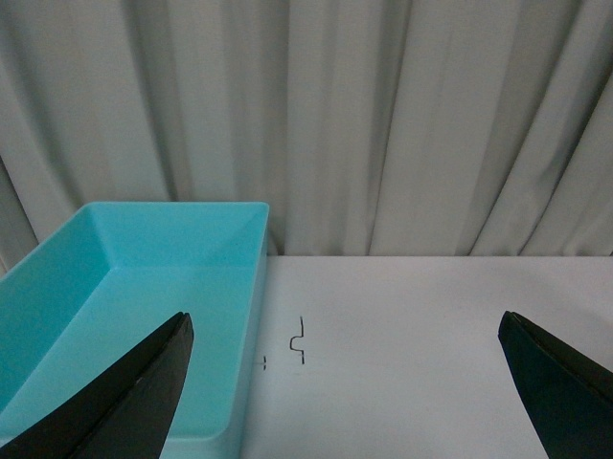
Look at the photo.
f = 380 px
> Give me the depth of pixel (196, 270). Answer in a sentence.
Pixel (196, 270) has a depth from the camera of 21.1 inches.
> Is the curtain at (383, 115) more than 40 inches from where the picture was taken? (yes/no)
no
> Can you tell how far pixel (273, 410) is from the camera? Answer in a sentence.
Pixel (273, 410) is at a depth of 14.1 inches.
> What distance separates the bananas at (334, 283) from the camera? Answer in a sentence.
The camera can't see the bananas from here.
